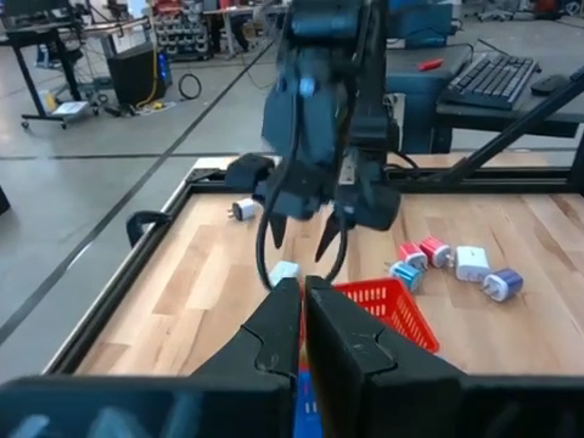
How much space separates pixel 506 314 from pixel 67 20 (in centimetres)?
465.6

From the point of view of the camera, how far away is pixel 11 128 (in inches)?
165.63

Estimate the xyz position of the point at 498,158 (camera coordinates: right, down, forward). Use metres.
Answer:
(0.417, -0.122, 0.826)

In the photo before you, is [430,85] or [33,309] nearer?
[430,85]

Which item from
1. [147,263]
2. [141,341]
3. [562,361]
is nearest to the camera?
[562,361]

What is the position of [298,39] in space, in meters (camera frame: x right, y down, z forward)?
(0.005, -0.139, 0.307)

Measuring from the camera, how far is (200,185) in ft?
2.654

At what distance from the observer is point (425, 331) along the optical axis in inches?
15.86

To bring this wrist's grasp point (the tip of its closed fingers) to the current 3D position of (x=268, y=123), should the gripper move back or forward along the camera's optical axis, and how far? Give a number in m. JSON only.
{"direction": "forward", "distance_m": 0.211}

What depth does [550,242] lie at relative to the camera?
23.82 inches

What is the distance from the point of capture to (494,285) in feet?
1.658

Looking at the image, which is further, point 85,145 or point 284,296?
point 85,145

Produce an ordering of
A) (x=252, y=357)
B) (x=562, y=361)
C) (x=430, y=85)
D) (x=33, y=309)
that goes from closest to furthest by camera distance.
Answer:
1. (x=252, y=357)
2. (x=562, y=361)
3. (x=430, y=85)
4. (x=33, y=309)

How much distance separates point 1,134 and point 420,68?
15.345ft

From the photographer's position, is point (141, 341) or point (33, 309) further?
point (33, 309)

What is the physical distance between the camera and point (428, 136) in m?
1.045

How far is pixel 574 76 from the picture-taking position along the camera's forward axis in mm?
628

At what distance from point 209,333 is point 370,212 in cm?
25.5

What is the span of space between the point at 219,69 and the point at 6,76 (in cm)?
322.1

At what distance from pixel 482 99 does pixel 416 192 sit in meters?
0.346

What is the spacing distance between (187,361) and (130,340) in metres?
0.090

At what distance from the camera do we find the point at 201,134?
11.977ft

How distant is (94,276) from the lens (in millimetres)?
2003

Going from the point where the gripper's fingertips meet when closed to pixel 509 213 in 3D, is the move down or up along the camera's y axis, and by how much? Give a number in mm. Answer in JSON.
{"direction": "up", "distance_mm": 29}

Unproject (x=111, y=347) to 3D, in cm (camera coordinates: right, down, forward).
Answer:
(-22.6, 16.0, 47.4)

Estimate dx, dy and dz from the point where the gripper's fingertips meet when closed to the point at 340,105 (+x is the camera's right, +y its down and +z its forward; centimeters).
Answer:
(3.4, -10.9, 20.3)

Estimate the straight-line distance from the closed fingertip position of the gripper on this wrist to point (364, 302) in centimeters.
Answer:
38.8
